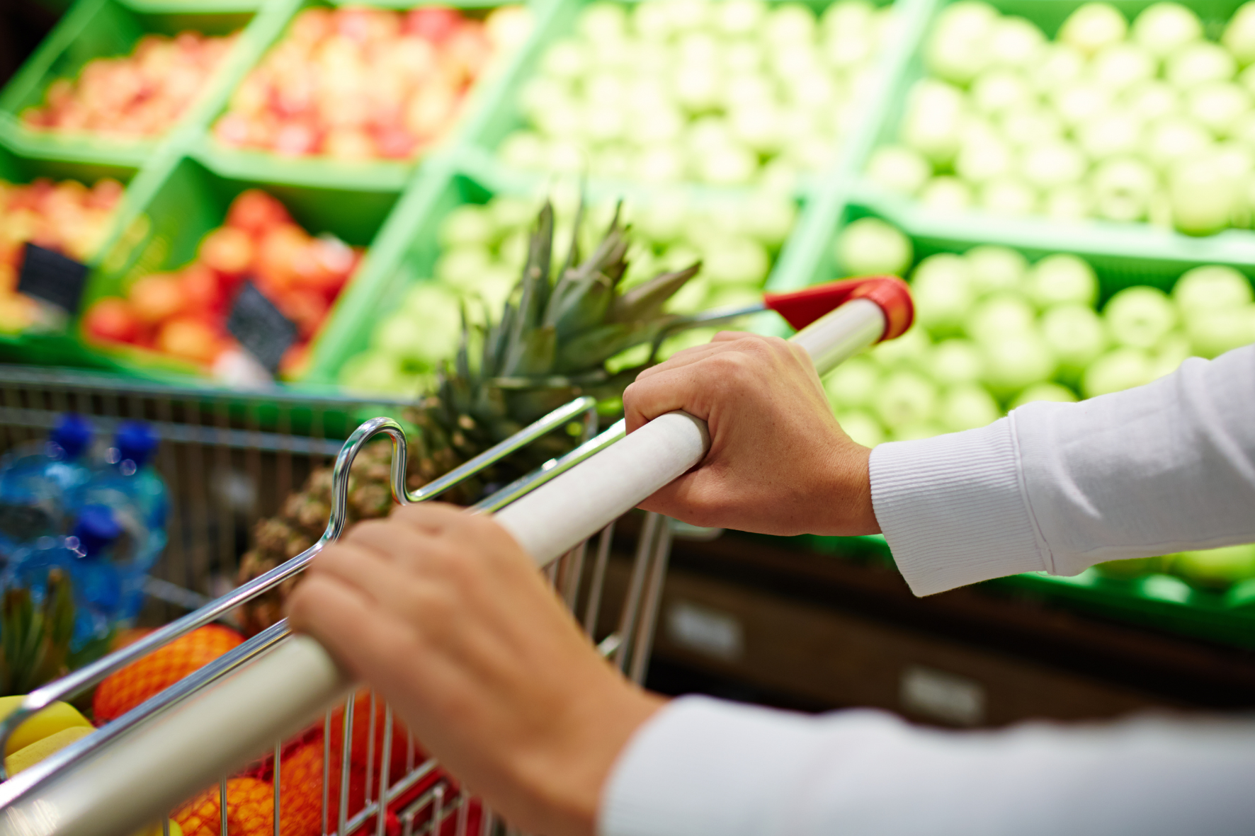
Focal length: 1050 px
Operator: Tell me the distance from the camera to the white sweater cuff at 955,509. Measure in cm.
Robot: 46.7 cm.
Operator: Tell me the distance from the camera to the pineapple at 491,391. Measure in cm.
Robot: 56.6 cm.
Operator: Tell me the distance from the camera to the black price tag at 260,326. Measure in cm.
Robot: 87.8 cm.
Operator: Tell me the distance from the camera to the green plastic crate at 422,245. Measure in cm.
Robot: 109.1 cm.
